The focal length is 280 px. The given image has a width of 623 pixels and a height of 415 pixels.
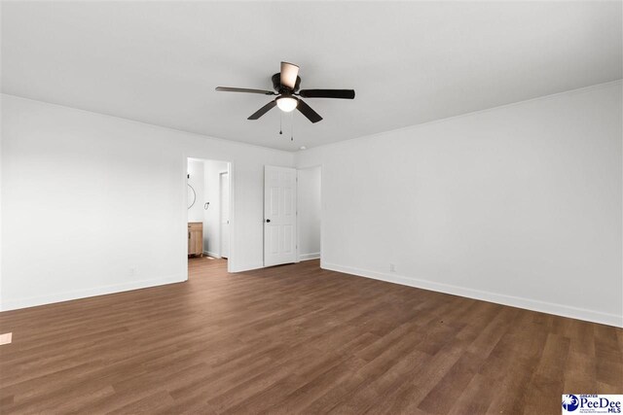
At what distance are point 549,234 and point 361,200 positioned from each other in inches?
110

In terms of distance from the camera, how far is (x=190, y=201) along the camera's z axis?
25.4 feet

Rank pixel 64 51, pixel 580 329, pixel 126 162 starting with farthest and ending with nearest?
1. pixel 126 162
2. pixel 580 329
3. pixel 64 51

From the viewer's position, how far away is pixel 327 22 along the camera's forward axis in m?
2.08

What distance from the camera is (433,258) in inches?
173

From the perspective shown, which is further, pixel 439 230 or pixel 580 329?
pixel 439 230

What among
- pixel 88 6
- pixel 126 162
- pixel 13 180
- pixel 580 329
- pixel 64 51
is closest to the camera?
pixel 88 6

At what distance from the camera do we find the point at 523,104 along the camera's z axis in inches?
142

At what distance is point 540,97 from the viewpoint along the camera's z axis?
348 cm

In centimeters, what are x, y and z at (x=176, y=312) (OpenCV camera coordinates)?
(-166, 129, 342)

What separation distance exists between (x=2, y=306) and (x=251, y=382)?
3.63m

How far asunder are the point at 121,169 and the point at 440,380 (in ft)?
16.0

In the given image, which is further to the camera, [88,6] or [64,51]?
[64,51]

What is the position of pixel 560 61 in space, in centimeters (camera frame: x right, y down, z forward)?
(237, -139, 265)

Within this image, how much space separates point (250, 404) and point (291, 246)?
4775 millimetres

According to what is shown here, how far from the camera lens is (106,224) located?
4172mm

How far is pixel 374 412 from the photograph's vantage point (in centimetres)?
173

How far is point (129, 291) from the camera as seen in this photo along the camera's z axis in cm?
432

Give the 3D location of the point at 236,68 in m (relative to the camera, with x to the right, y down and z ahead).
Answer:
(-0.74, -1.37, 2.74)

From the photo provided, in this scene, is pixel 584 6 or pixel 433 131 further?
pixel 433 131

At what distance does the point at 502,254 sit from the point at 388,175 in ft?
6.87

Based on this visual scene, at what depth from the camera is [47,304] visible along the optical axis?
3650mm

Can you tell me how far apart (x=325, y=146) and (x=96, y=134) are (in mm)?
3966
